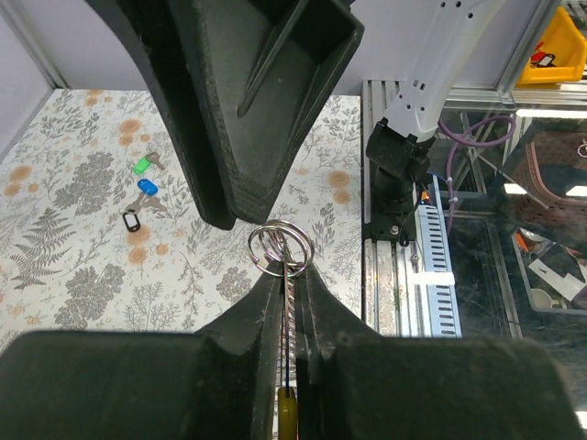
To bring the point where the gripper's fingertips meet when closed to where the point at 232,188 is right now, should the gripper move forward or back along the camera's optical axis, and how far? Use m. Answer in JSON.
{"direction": "back", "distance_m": 0.038}

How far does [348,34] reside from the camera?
0.126 m

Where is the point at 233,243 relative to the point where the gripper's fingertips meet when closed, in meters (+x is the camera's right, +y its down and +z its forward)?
(-0.096, 0.011, 0.426)

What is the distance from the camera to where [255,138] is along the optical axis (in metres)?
0.117

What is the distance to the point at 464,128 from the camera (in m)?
0.721

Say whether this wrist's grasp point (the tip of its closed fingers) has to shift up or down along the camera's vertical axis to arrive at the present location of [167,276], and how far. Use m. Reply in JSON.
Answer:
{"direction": "down", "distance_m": 0.060}

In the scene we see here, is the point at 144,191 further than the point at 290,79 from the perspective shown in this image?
Yes

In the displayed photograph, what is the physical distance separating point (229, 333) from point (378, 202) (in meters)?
0.548

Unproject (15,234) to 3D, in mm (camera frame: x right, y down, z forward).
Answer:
(-478, 16, 600)

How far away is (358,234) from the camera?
0.577 m

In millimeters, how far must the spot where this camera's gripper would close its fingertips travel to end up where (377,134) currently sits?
396

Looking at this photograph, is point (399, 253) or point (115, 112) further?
point (115, 112)

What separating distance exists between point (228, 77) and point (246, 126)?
1.6cm

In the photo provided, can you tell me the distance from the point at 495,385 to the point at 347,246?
1.770ft

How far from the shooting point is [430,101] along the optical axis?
44.1cm

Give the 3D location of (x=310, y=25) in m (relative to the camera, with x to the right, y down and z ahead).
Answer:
(0.005, -0.071, 0.126)

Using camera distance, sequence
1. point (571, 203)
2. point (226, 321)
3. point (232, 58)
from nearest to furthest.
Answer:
1. point (226, 321)
2. point (232, 58)
3. point (571, 203)

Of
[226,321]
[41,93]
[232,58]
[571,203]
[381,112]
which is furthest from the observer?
[41,93]

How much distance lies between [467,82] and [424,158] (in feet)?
1.327

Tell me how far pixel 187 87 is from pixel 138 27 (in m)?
0.023

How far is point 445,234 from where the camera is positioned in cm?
57.1

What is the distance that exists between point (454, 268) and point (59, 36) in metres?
0.924

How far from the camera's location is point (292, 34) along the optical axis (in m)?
0.127

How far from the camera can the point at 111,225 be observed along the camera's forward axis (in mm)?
603

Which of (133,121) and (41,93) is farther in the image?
(41,93)

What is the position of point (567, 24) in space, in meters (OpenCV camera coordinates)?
(0.578, -0.427, 0.753)

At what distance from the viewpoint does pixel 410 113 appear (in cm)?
46.1
